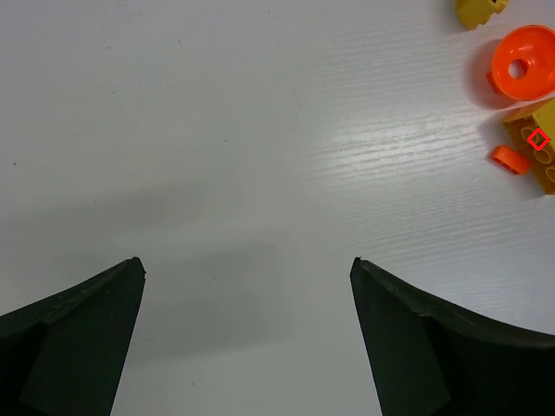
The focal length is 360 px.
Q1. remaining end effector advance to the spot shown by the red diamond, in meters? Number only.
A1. 0.108

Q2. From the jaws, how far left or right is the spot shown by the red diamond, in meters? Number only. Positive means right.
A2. 0.188

